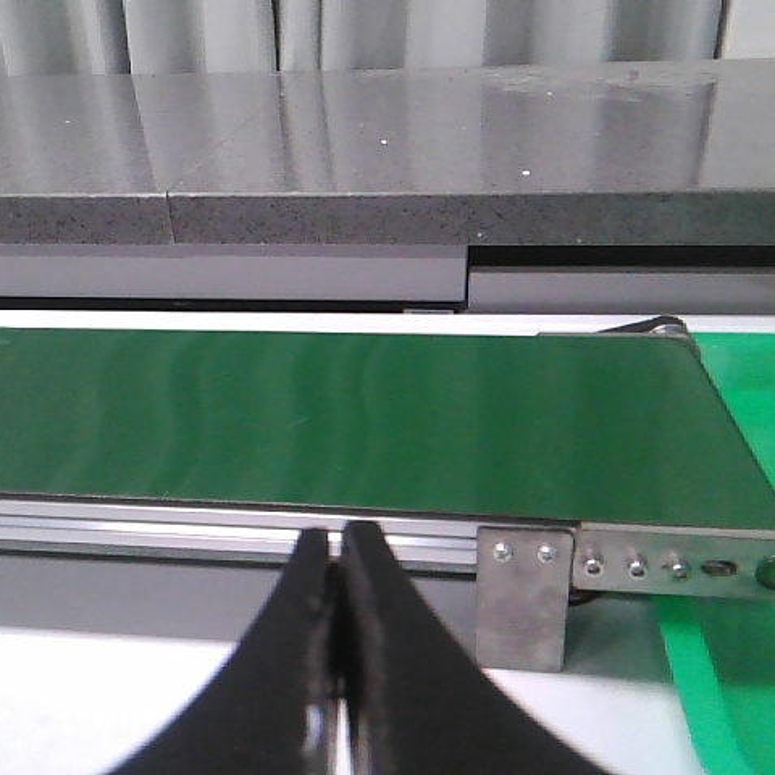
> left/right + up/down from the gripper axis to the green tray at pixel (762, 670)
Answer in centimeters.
16.2 centimeters to the right / 14.7 centimeters down.
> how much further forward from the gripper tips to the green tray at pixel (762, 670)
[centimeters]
Approximately 15.2 centimeters.
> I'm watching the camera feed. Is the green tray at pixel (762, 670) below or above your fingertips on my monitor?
Below.
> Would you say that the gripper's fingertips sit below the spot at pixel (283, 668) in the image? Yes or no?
No.
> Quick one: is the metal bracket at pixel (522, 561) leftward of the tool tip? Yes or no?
No.
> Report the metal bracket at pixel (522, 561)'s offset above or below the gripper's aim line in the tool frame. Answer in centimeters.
9.8 centimeters down.
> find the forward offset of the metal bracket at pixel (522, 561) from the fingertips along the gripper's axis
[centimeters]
Approximately 15.2 centimeters.
